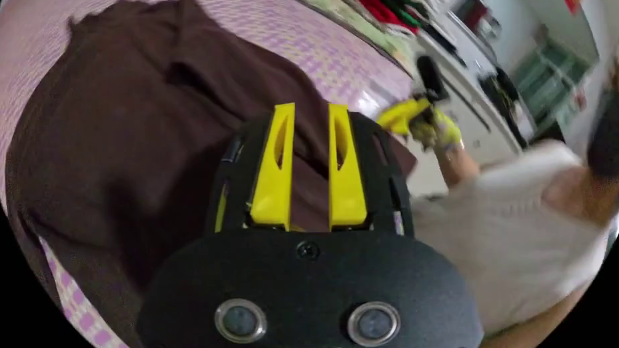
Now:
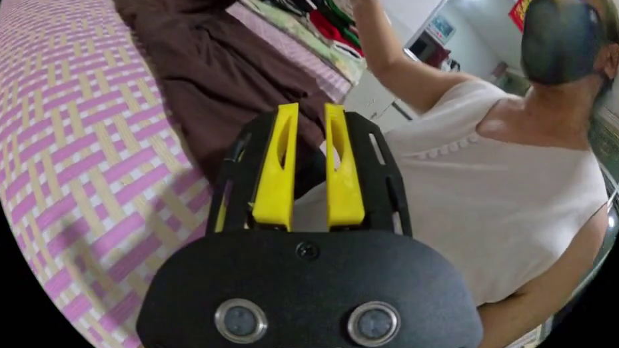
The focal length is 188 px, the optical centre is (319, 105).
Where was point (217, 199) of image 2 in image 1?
on the gripper
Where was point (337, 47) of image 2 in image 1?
[393, 31]
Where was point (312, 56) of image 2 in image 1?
[366, 46]
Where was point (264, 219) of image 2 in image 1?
on the gripper
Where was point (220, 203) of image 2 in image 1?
on the gripper
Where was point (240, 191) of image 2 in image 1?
on the gripper
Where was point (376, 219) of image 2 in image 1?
on the gripper
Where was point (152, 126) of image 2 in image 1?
hidden
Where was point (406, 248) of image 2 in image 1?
on the gripper
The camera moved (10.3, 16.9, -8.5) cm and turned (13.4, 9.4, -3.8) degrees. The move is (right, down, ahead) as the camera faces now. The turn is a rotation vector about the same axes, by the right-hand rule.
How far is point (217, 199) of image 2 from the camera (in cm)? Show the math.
Match in image 1: it moves with the camera, so can't triangulate
Estimated depth ~ 6.3 cm
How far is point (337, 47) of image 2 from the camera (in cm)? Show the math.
Match in image 1: (393, 31)
Lens distortion: too large to triangulate
Estimated depth ~ 89.7 cm
